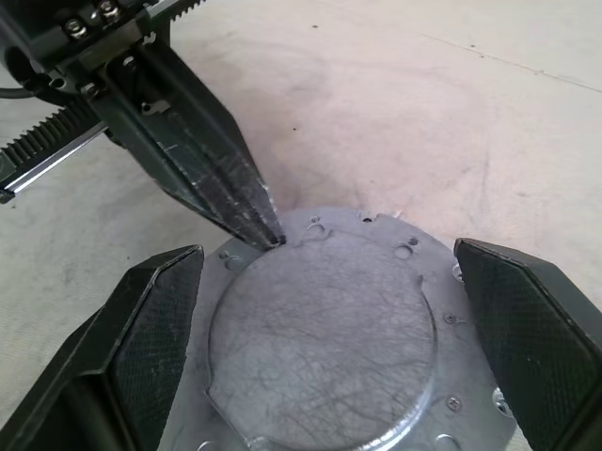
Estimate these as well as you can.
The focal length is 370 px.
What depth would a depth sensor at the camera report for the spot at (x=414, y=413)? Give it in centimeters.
Maybe 7.3 cm.
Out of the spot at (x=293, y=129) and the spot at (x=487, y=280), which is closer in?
The nearer one is the spot at (x=487, y=280).
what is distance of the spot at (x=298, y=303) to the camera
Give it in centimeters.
Maybe 9.3 cm.
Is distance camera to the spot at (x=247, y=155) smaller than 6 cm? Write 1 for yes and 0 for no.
0
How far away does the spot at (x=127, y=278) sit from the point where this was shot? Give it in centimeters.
The depth is 7.7 cm.
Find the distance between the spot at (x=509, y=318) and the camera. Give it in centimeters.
7.4 cm.
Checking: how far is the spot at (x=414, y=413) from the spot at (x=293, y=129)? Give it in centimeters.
Looks like 10.1 cm.
